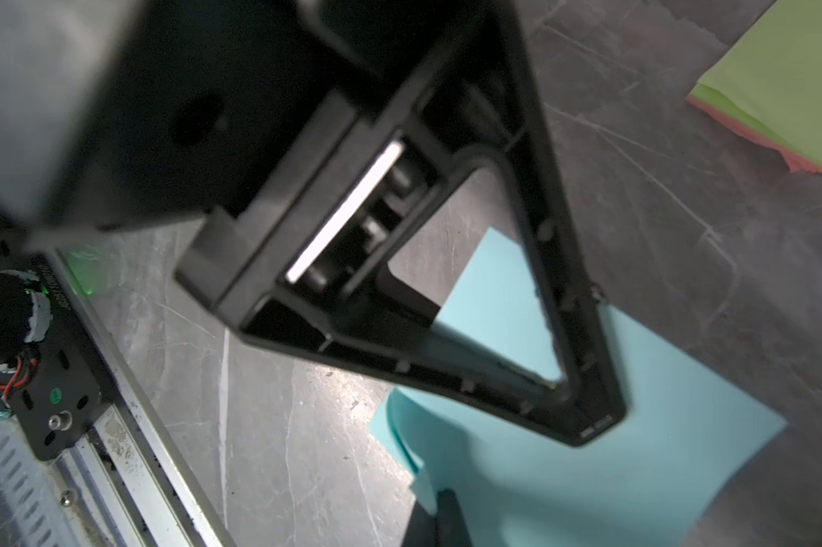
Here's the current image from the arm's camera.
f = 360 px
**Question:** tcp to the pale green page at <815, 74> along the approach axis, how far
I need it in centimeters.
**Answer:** about 15.1 cm

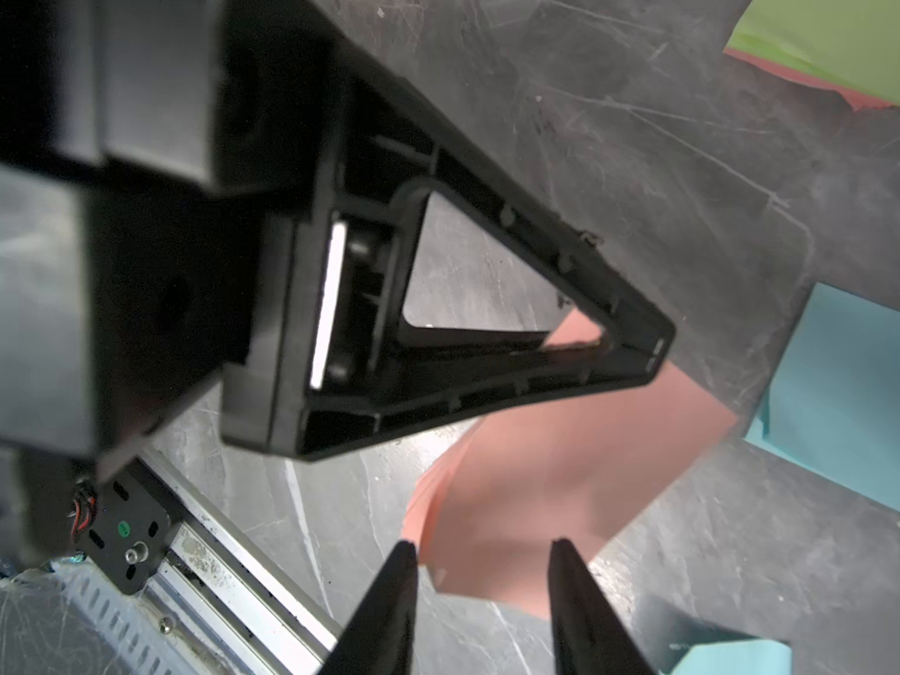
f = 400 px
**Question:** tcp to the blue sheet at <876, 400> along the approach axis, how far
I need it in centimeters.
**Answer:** about 8.6 cm

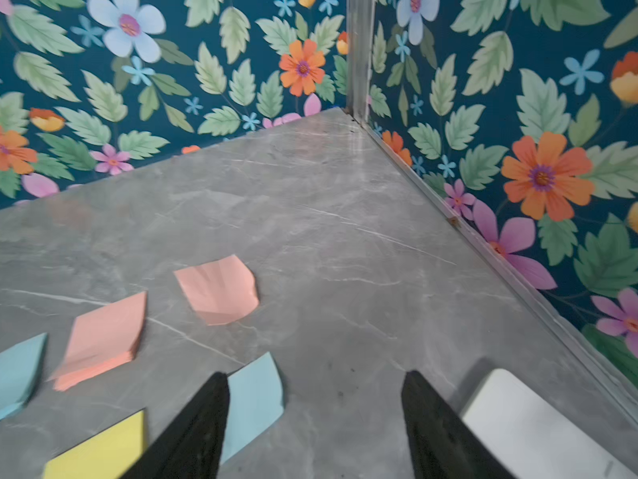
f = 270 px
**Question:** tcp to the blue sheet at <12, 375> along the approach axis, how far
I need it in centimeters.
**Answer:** about 11.6 cm

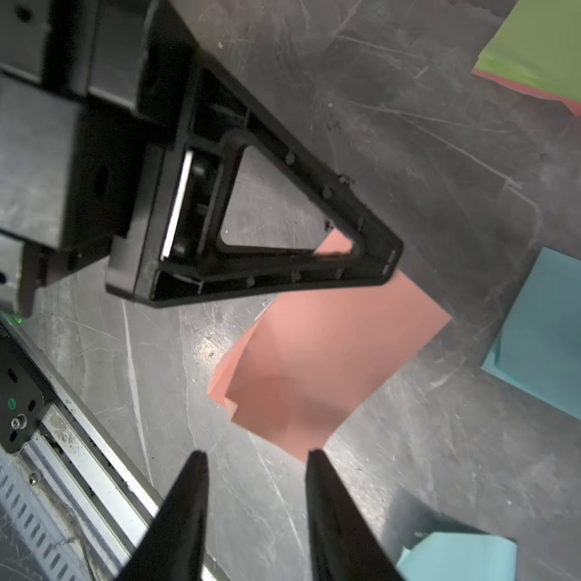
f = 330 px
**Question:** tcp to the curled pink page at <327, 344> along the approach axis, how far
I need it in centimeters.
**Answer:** about 3.4 cm

